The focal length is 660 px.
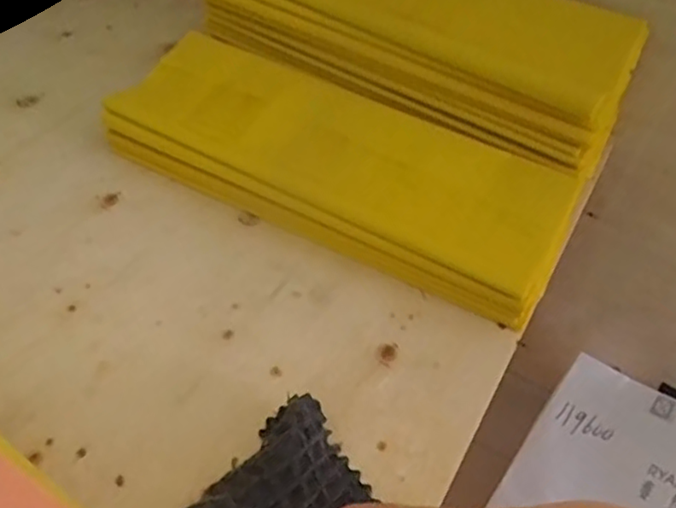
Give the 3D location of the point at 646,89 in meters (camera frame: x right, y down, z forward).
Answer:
(0.274, -0.146, 0.593)

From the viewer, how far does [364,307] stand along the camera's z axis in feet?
1.555

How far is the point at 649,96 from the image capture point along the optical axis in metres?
0.595

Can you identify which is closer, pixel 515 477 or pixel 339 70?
pixel 339 70

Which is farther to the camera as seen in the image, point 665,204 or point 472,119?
point 665,204

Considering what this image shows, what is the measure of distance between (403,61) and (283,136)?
11.9cm

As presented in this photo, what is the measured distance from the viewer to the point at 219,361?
438 millimetres

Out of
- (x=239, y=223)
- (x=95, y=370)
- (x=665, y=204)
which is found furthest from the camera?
(x=665, y=204)

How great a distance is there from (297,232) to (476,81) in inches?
7.20

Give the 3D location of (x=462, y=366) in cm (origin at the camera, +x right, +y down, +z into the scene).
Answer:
(8.3, 7.6, 44.4)

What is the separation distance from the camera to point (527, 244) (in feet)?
1.545

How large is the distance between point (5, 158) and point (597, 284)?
0.627 meters

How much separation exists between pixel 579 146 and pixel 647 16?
0.485 ft

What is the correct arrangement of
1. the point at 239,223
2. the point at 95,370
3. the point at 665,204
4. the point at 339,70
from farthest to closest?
the point at 665,204, the point at 339,70, the point at 239,223, the point at 95,370

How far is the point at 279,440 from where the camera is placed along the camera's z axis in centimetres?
37.2

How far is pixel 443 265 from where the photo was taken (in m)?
0.457

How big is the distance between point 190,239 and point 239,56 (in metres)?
0.180

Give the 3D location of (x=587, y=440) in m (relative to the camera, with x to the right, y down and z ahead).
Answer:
(0.271, 0.202, 0.720)

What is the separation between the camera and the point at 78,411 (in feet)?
1.330

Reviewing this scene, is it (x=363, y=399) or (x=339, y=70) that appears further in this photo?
(x=339, y=70)

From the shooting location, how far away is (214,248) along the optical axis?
501 millimetres

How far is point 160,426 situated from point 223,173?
7.89 inches

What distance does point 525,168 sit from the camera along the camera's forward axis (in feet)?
1.641
